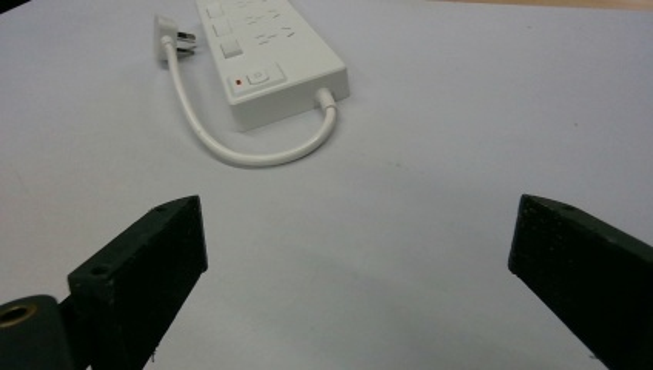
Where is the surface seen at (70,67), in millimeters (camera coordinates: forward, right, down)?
(345, -265, -122)

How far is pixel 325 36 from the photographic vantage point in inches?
12.57

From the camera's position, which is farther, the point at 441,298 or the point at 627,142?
the point at 627,142

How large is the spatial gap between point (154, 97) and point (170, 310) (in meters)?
0.26

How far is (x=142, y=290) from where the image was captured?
66 mm

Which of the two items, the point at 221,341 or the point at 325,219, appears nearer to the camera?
the point at 221,341

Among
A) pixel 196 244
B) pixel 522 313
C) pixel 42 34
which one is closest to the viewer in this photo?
pixel 196 244

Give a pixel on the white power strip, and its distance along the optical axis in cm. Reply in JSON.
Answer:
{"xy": [265, 53], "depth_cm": 25.9}

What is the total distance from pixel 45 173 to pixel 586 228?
11.90 inches

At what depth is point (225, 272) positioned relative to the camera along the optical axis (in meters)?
0.17

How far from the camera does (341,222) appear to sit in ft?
0.58

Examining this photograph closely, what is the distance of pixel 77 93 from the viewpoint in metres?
0.30

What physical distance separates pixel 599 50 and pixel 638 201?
15.1 centimetres

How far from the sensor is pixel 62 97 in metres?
0.30

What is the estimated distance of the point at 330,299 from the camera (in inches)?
5.93

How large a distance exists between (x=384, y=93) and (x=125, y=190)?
189mm

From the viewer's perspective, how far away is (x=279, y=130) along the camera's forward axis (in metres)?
0.23

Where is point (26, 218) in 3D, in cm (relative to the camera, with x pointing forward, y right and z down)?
(20.8, -18.7, 2.1)
